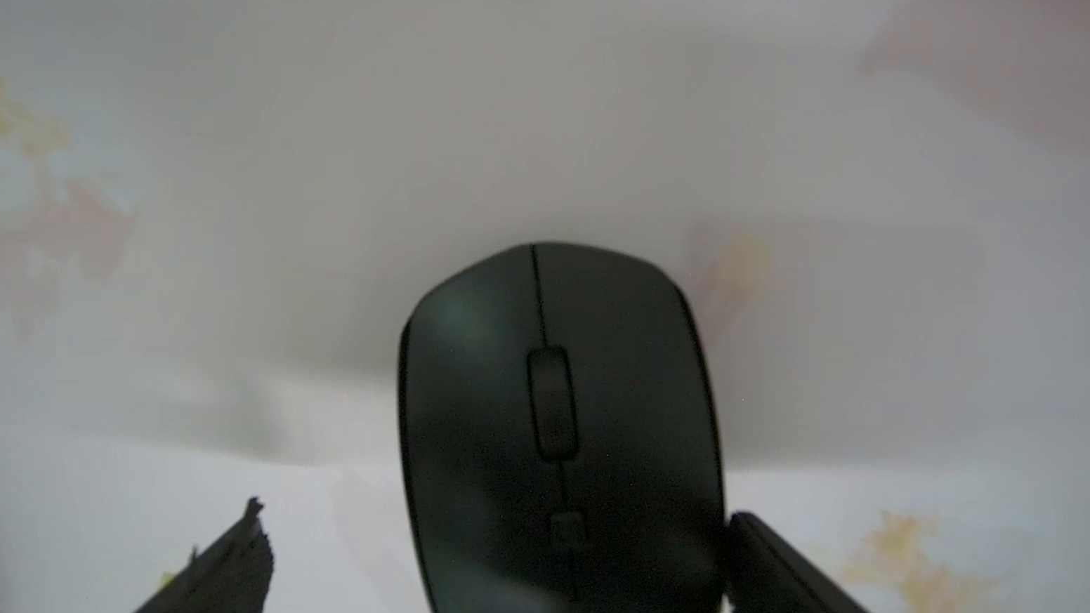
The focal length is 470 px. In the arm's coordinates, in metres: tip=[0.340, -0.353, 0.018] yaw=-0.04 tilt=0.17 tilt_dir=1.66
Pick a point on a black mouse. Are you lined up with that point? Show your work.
Black mouse: pixel (625, 578)
Spot straight below the gripper: (497, 540)
Offset right in the image ≈ 0.022 m
Offset up in the image ≈ 0.008 m, ignoring height (the point only appears below the landing spot because of the viewpoint)
Image right, in the arm's axes = (cos(yaw), sin(yaw)) = (cos(-0.04), sin(-0.04)) = (0.999, -0.040)
Image up, in the arm's axes = (-sin(yaw), cos(yaw)) = (0.040, 0.999)
Move = offset right × image right + offset up × image up = 0.022 × (0.999, -0.040) + 0.008 × (0.040, 0.999) = (0.022, 0.007) m
New position = tip + move = (0.340, -0.353) + (0.022, 0.007) = (0.362, -0.346) m
Length of the move = √(0.022² + 0.007²) = 0.023 m
Lined up (within 0.02 m)? 0.023 ≥ 0.02, so no
